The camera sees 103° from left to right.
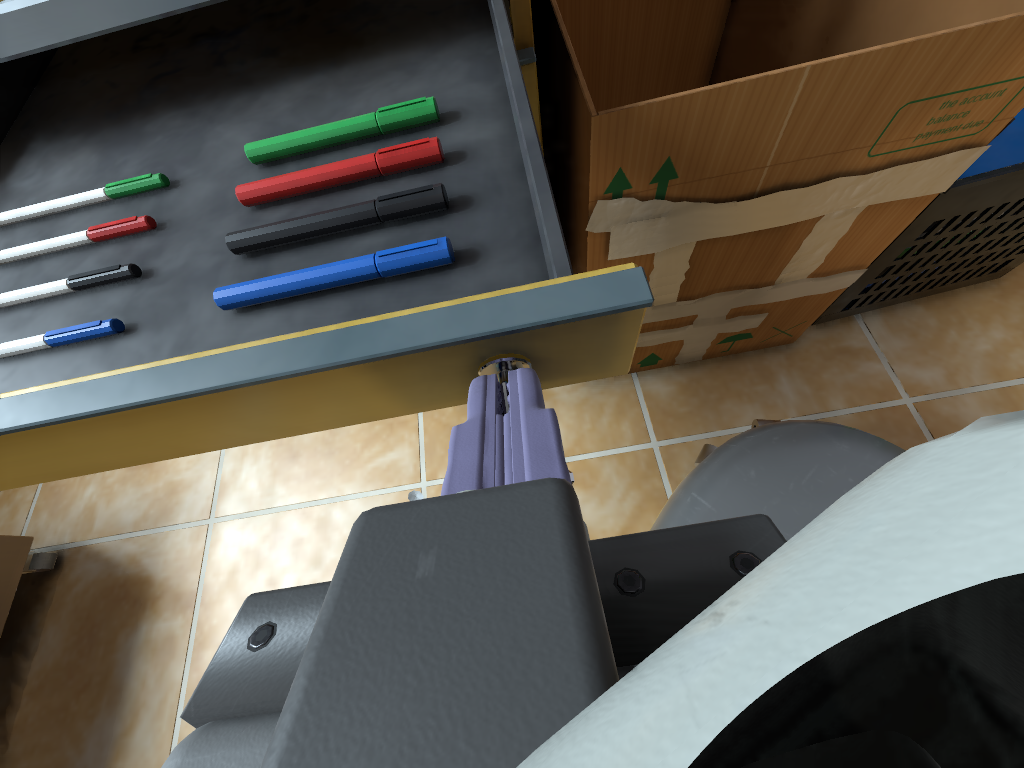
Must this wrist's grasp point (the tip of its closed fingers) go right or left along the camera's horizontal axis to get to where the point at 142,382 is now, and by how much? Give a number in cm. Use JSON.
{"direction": "left", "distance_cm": 13.5}

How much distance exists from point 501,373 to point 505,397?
17mm

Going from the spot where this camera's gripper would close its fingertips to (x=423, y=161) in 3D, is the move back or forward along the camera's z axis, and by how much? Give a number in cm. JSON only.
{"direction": "forward", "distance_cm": 8.6}

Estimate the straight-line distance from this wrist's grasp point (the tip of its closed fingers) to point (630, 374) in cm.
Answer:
64.4

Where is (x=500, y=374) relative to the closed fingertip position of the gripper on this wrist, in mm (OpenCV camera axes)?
(-4, -11, 4)

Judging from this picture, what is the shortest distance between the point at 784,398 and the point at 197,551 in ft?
3.57

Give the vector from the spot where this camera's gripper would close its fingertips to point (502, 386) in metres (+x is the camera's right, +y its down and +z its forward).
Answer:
(-0.003, -0.006, -0.009)

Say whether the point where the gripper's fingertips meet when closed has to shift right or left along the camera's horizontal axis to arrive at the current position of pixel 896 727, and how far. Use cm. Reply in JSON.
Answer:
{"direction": "right", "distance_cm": 4.2}

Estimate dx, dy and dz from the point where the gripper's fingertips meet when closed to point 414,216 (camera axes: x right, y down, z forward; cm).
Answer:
(-5.5, -10.3, 7.5)

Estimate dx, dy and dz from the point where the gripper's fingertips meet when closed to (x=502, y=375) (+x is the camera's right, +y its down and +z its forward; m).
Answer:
(-0.003, -0.010, 0.003)

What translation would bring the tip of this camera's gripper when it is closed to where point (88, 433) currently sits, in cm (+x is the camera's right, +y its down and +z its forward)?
(-17.5, 1.4, 1.1)

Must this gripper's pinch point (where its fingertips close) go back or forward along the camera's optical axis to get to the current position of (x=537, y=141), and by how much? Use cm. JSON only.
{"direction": "forward", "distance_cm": 4.6}

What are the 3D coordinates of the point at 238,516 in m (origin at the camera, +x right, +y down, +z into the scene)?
(-0.514, 0.249, 0.764)

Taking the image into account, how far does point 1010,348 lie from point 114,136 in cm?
121.3

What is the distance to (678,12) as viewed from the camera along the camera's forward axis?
728mm

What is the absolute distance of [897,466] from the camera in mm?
21

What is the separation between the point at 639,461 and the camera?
0.70 metres

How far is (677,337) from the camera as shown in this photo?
651 millimetres

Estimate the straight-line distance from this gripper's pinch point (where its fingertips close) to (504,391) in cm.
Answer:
1.1

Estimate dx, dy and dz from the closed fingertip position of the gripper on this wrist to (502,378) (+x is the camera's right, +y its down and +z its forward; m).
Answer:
(-0.003, -0.009, 0.002)
